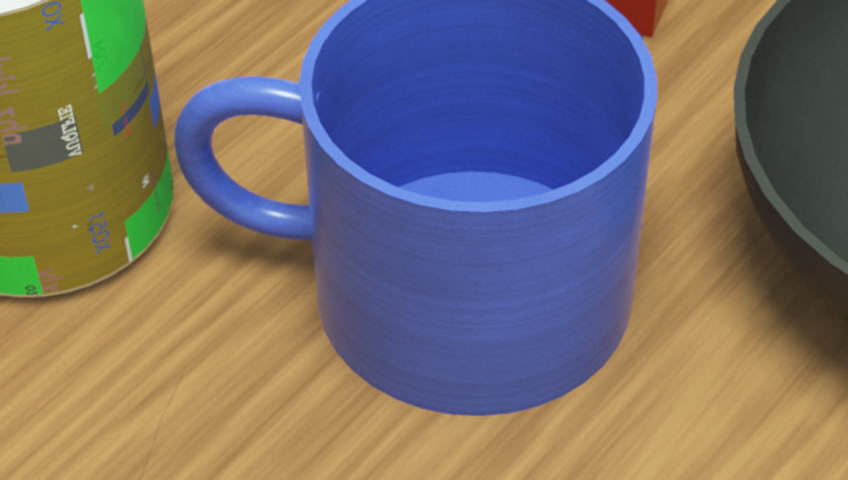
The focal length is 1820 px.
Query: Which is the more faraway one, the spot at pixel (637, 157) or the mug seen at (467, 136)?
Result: The mug seen at (467, 136)
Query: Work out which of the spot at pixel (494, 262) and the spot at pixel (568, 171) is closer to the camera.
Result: The spot at pixel (494, 262)
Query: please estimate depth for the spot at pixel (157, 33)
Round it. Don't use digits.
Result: Twenty-three inches
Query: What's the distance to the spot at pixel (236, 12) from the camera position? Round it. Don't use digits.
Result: Twenty-three inches
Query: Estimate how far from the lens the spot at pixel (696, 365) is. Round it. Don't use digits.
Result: Nineteen inches
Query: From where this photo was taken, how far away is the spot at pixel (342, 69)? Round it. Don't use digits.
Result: Nineteen inches
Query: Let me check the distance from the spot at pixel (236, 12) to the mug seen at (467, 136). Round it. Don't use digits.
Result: Four inches
